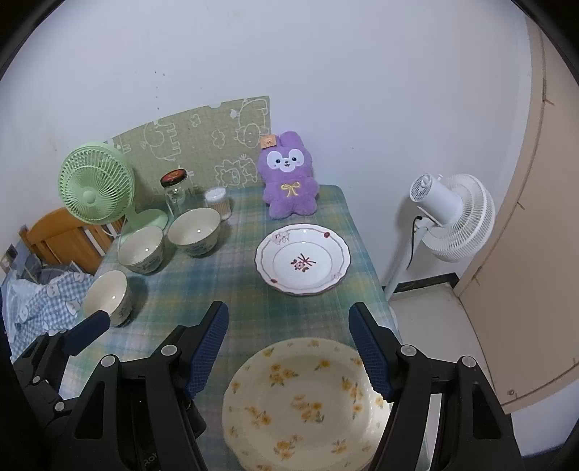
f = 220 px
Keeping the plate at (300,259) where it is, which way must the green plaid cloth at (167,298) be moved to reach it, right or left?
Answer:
Right.
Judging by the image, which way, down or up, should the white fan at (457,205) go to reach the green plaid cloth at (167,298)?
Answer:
Down.
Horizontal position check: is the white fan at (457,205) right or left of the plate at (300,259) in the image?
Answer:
Right.
